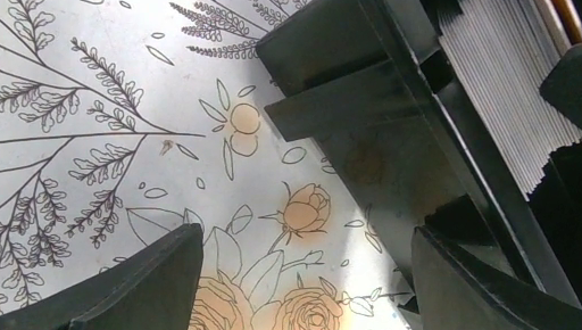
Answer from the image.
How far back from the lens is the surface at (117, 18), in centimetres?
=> The surface at (117, 18) sits about 14.8 cm away.
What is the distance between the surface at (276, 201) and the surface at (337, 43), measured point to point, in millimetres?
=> Around 64 mm, point to point.
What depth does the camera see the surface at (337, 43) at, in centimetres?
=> I'd say 12.4 cm.
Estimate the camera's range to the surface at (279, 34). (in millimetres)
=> Depth: 146 mm.
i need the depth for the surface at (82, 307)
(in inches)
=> About 3.4 in from the camera.
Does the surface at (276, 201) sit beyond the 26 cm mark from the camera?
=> no
